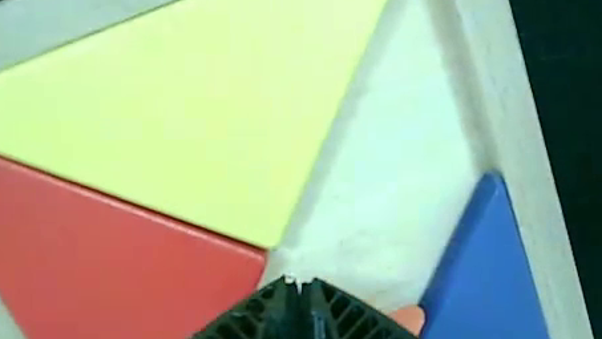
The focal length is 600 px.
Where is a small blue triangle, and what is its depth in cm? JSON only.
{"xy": [481, 291], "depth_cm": 14.4}
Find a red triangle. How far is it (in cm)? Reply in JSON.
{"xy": [76, 291], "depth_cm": 12.7}
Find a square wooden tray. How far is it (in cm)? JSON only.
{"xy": [522, 146], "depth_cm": 13.7}
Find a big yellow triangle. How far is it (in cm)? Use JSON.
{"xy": [194, 105], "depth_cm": 12.0}
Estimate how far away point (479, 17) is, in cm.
12.6
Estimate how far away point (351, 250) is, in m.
0.14
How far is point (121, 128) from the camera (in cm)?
11.9
